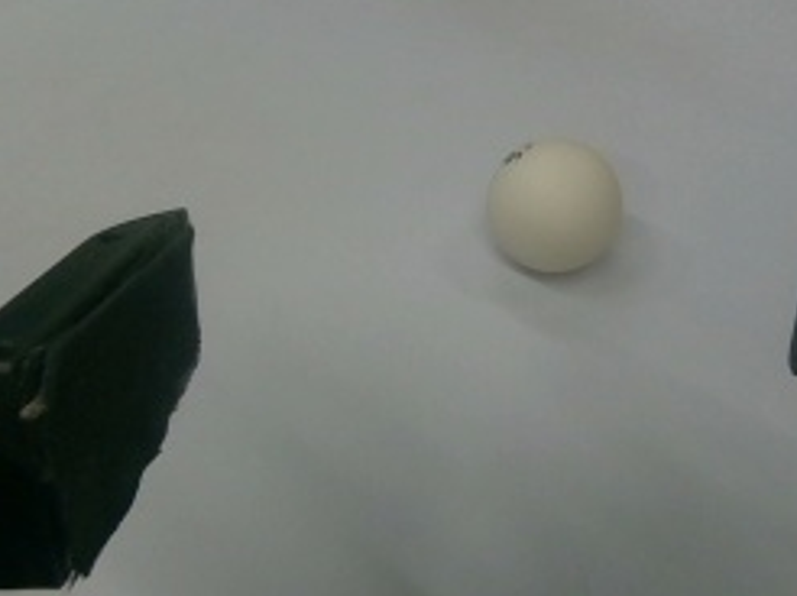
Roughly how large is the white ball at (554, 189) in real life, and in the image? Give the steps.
Actual size ≈ 3.9 cm
Endpoints: (554, 140), (554, 273)
Apparent size = 273 − 140 = 133 px
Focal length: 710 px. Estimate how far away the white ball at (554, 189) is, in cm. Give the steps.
Distance = focal length × actual size / apparent size = 710 × 3.9 / 133 = 20.8 cm
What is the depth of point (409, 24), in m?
0.34
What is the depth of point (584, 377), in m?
0.20
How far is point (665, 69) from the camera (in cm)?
29.7
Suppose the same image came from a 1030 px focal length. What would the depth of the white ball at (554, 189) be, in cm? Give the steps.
Distance = focal length × actual size / apparent size = 1030 × 3.9 / 133 = 30.2 cm
